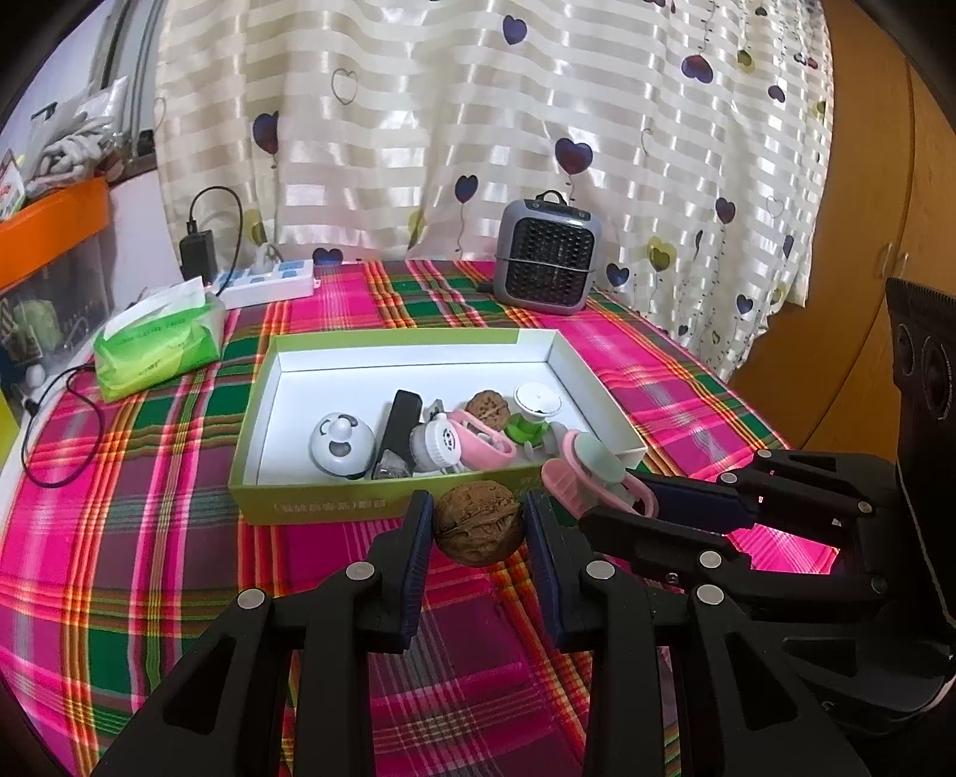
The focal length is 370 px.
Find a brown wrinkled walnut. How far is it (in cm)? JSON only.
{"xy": [478, 531], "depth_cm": 10.5}
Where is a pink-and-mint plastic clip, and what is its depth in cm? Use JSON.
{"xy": [582, 466], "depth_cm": 12.0}
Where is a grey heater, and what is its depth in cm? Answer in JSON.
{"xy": [547, 263], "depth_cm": 38.7}
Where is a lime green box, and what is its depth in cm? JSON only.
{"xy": [310, 508], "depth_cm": 16.8}
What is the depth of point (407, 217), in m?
0.476
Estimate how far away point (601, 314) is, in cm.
47.3
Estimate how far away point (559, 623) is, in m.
0.067
